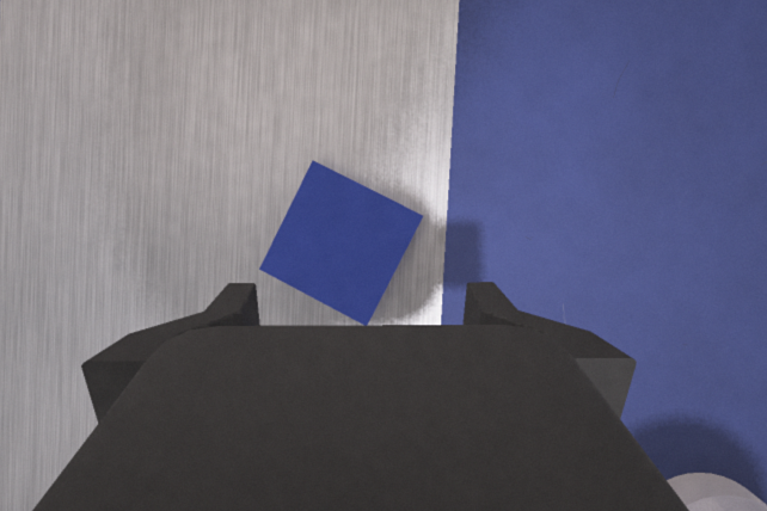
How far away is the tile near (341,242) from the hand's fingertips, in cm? 5.2 centimetres
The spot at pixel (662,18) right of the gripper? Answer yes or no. yes
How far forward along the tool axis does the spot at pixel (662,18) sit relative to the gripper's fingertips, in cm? 7.8 centimetres
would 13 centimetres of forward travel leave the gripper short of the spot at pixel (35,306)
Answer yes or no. no
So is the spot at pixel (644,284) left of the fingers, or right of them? right
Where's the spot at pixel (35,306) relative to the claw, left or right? left
